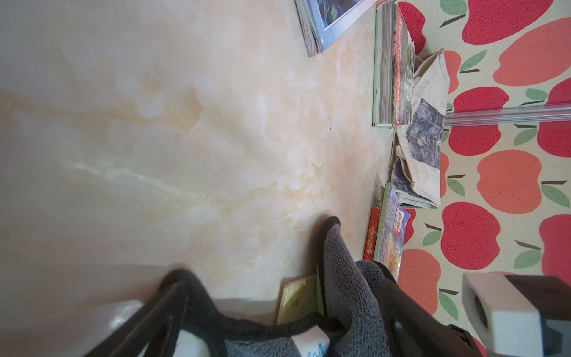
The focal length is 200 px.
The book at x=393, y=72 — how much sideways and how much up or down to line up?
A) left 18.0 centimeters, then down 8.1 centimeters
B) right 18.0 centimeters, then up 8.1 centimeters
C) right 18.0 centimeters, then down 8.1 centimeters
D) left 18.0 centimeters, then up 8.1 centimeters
B) right 18.0 centimeters, then up 8.1 centimeters
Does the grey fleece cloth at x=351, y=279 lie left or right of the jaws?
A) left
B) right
B) right
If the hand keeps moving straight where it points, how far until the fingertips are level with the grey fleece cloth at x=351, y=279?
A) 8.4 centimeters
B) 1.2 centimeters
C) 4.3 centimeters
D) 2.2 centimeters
C) 4.3 centimeters
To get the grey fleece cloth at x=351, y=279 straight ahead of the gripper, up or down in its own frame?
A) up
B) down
B) down
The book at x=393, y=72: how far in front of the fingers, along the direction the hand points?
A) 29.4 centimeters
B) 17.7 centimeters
A) 29.4 centimeters
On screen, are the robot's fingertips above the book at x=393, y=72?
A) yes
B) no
B) no
